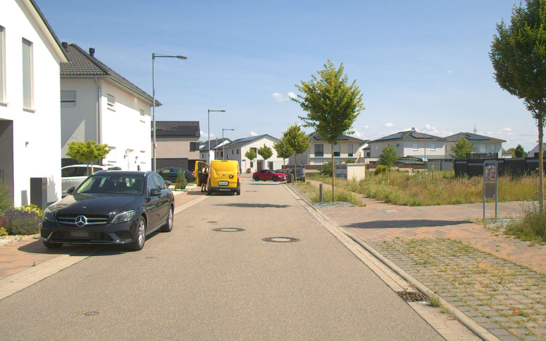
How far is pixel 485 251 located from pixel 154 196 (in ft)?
21.4

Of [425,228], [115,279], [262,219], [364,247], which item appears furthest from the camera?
[262,219]

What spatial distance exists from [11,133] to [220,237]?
8838 mm

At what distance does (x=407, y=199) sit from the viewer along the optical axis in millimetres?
19487

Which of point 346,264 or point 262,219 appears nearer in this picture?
point 346,264

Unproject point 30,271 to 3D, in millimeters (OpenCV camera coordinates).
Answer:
(-3524, 1403, 7104)

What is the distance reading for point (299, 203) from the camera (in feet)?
75.5

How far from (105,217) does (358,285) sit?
15.3ft

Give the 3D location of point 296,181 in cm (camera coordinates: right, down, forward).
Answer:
(225, 95, 4643)

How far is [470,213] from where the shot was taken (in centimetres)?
1537

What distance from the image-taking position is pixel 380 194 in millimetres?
22974

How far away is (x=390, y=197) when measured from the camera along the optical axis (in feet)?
68.9

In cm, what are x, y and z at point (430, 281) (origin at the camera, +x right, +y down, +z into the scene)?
(213, 144, 663)

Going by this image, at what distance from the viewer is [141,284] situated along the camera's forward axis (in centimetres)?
652

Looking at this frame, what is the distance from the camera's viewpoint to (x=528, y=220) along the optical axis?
10.5 m

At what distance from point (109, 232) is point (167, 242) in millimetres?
1746

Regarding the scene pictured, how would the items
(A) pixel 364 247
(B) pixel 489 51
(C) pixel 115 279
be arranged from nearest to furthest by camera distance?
1. (C) pixel 115 279
2. (A) pixel 364 247
3. (B) pixel 489 51

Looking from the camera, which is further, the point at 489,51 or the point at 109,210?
the point at 489,51

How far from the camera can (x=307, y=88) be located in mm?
20607

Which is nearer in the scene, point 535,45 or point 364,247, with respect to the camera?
point 364,247

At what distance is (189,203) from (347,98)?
27.0 feet

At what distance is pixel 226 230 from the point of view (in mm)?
12436

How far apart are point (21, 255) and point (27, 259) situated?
37 cm
